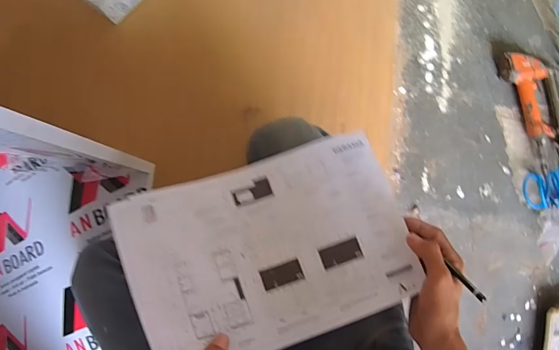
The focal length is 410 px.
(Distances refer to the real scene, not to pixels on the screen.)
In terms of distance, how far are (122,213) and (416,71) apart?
650 millimetres

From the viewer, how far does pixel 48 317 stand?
0.645 metres

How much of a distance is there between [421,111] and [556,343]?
58.1 centimetres

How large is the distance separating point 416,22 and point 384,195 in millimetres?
542

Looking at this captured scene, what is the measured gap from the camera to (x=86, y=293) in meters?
0.528

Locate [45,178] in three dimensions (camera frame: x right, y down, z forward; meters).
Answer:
(-0.436, -0.011, 0.670)

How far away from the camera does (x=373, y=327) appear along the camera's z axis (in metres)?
0.428

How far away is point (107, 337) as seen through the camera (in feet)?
1.583

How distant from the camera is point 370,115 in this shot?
72.3 centimetres

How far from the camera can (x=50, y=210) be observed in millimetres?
668

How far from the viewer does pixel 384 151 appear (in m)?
0.732

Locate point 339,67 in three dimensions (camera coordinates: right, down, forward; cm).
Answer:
(10.8, -20.0, 73.0)

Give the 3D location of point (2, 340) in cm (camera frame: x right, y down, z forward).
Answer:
(-57.4, 30.6, 63.6)

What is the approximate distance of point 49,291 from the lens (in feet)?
2.147

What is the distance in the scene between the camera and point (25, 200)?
0.669 m
